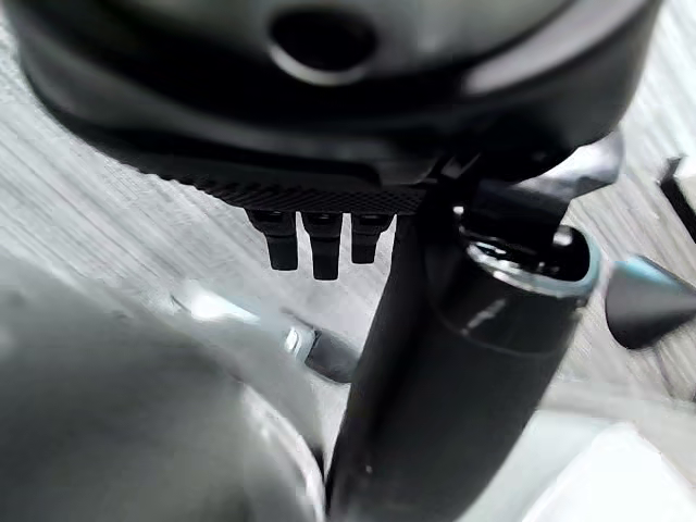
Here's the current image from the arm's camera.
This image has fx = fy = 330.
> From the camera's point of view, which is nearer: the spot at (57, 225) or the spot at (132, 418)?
the spot at (132, 418)
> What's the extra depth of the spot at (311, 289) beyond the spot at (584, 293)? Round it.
approximately 53 centimetres
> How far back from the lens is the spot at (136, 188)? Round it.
approximately 50 centimetres
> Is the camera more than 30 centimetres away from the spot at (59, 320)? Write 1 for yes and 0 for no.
0
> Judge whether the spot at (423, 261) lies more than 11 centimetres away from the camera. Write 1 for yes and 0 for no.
0
